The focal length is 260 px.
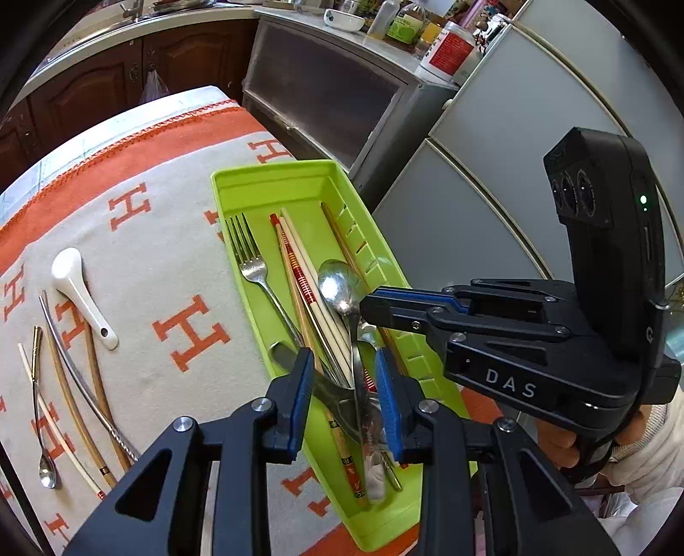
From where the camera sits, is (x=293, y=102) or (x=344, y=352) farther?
(x=293, y=102)

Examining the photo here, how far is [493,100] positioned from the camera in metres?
0.313

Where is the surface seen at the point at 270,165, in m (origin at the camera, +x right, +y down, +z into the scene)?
(-0.060, -0.106, 0.201)

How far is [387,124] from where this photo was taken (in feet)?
1.576

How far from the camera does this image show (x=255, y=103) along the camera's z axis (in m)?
0.681

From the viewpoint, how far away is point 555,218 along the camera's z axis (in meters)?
0.352

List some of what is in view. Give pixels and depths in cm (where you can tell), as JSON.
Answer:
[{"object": "metal utensil handle", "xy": [324, 381], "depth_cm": 17.9}, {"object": "lime green tray", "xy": [273, 179], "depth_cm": 21.4}, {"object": "fridge", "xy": [512, 141], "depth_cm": 33.7}, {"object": "metal straw", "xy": [74, 372]}, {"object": "large metal spoon", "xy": [339, 286], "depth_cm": 20.8}, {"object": "white ceramic spoon", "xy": [79, 295]}]

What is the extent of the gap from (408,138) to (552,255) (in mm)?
406

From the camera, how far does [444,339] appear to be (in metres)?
0.104

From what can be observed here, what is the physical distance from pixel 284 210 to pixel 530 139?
0.431m

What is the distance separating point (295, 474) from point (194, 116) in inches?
16.16

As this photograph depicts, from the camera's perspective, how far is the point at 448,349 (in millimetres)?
95

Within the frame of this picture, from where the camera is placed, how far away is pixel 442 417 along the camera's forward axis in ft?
0.233

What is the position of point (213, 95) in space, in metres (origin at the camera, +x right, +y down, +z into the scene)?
(-0.204, -0.312, 0.298)

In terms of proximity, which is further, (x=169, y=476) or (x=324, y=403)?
(x=324, y=403)

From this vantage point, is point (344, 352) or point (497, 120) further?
point (497, 120)

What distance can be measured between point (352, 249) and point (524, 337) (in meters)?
0.172

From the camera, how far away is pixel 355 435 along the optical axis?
6.55 inches
